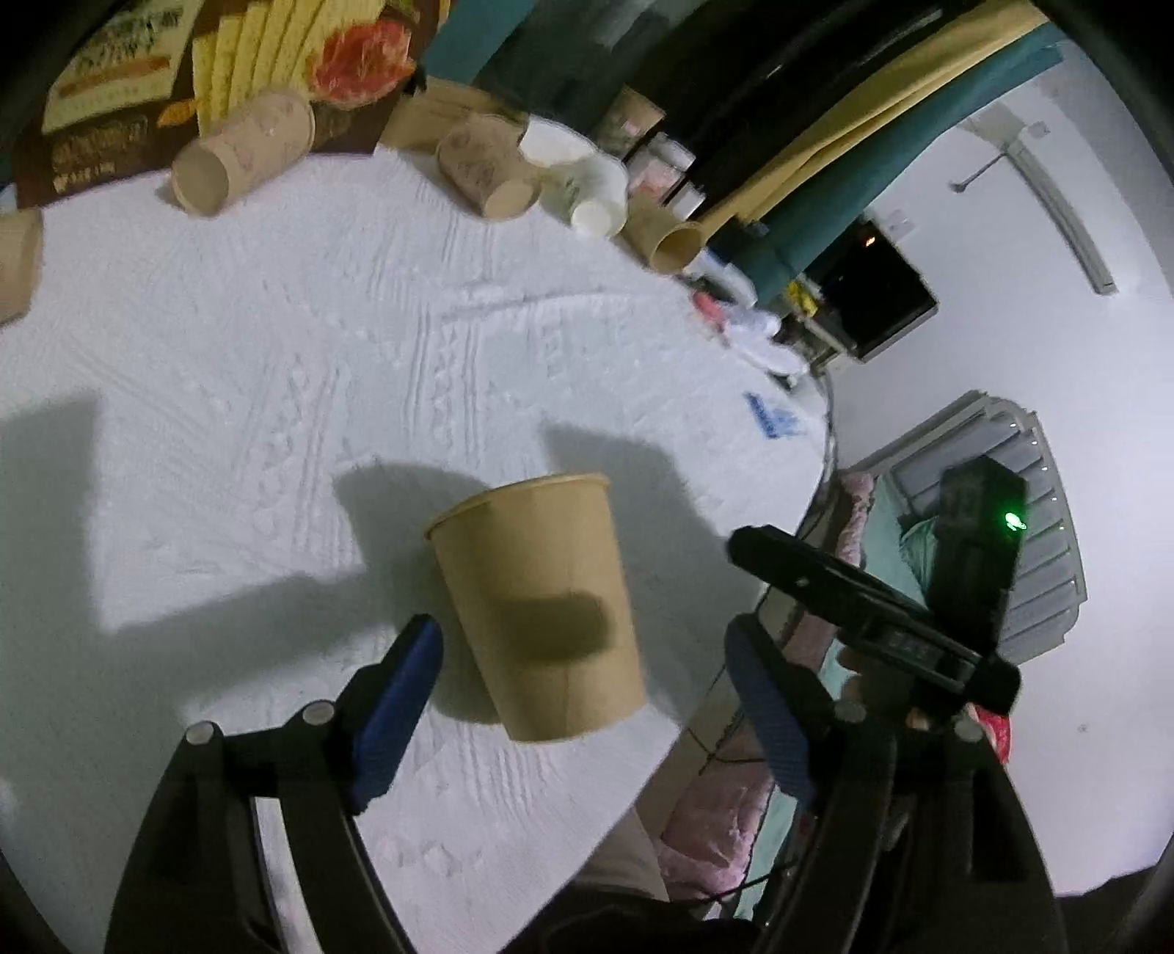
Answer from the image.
For the brown paper cup near <527, 558>, the width is two inches.
Relative to the camera, the brown paper cup near <527, 558> sits at a depth of five inches.
